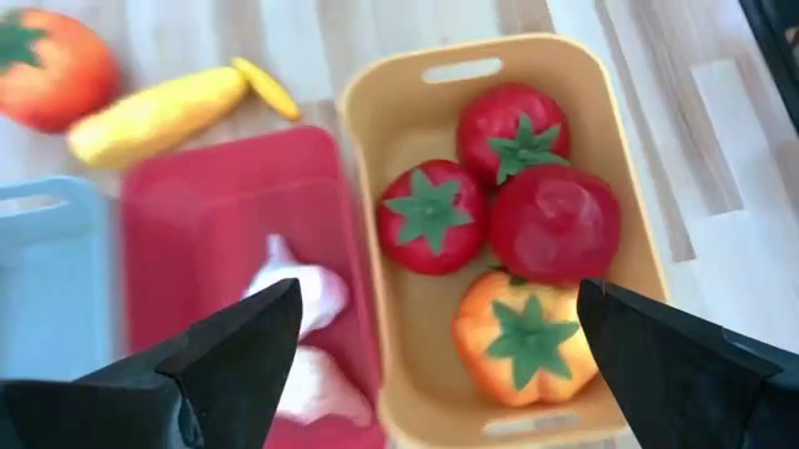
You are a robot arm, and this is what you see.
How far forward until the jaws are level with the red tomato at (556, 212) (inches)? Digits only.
3.1
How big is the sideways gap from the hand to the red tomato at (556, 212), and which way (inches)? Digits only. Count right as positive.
2.3
